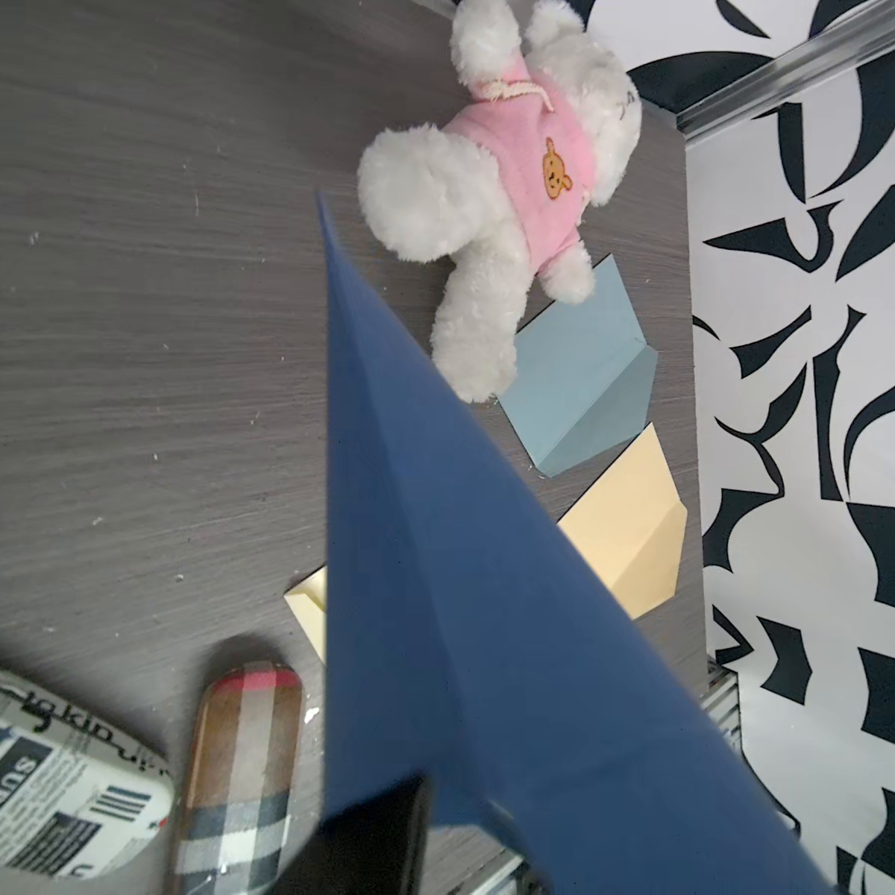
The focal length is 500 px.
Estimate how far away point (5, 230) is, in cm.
26.2
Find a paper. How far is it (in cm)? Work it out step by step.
Location: (579, 396)
Edge pixels: (546, 309), (612, 445)
Apparent size = √((612 − 546)² + (445 − 309)²) = 151 px
Real size ≈ 14.9 cm
Distance from the camera = focal length × real size / apparent size = 500 × 14.9 / 151 = 49.3 cm
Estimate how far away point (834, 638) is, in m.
0.617
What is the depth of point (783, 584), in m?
0.663
